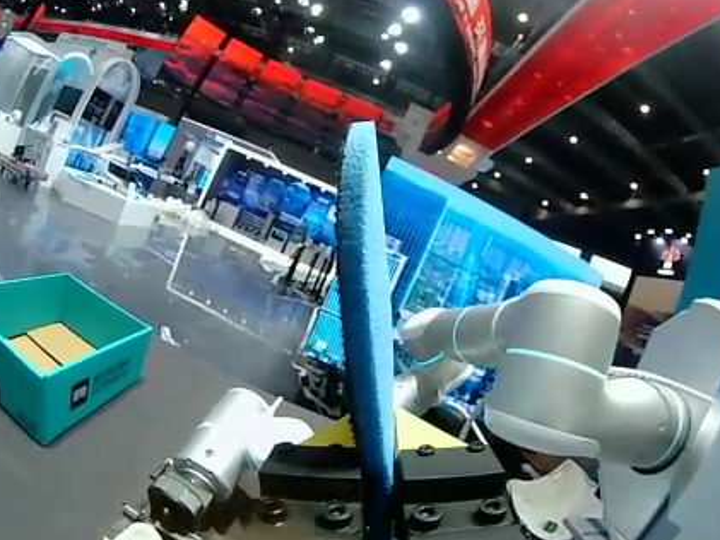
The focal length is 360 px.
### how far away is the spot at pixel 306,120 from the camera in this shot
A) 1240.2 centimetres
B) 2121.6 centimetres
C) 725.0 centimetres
C) 725.0 centimetres

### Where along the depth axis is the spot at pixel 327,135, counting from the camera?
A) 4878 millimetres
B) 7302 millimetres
B) 7302 millimetres

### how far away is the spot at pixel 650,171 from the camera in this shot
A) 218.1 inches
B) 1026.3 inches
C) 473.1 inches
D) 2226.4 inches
A) 218.1 inches

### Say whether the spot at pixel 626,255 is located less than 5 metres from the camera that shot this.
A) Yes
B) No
B) No

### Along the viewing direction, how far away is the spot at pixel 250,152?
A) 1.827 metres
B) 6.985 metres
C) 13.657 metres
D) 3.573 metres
B) 6.985 metres

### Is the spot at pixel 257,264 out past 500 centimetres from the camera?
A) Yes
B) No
A) Yes

